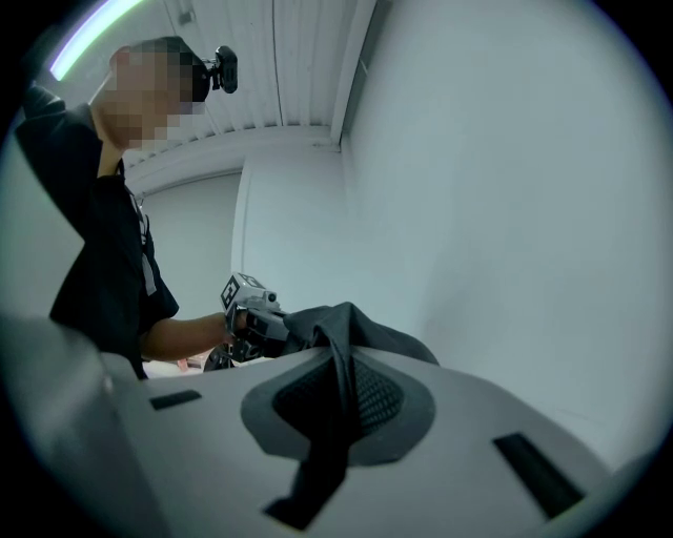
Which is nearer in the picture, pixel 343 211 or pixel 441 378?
pixel 441 378

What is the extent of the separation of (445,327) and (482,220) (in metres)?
0.313

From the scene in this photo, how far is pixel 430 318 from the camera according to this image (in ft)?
1.577

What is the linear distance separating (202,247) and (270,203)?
33.31 inches

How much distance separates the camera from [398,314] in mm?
697

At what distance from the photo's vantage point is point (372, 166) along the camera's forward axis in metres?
0.875

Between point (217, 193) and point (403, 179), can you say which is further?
point (217, 193)

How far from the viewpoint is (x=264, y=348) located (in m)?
0.229

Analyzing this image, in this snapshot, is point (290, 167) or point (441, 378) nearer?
point (441, 378)

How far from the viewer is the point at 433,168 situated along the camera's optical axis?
43.0 centimetres

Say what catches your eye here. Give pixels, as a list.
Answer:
- dark strap (338, 373)

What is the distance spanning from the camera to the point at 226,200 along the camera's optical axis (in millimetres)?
1359

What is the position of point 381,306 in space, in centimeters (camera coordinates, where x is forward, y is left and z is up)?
(85.9, -22.9, -21.4)

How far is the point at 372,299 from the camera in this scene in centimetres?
96.1

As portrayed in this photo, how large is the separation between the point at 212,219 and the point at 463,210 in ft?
6.303

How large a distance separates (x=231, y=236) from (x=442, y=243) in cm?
164.8

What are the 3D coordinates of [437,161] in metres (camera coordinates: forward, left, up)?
(0.405, -0.315, 0.346)

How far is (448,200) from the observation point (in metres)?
0.395
